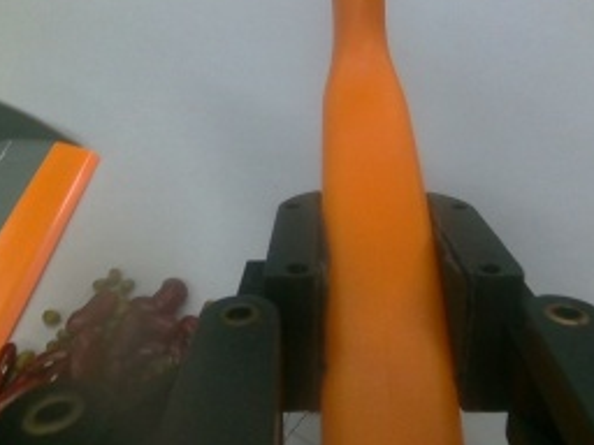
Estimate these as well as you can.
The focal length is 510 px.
- closest to lens, the spot at (114, 223) or the spot at (114, 70): The spot at (114, 223).
- farther from lens, the spot at (3, 358) or the spot at (110, 249): The spot at (110, 249).
- Euclidean distance the spot at (110, 249) to the spot at (114, 223): 1.1 cm.
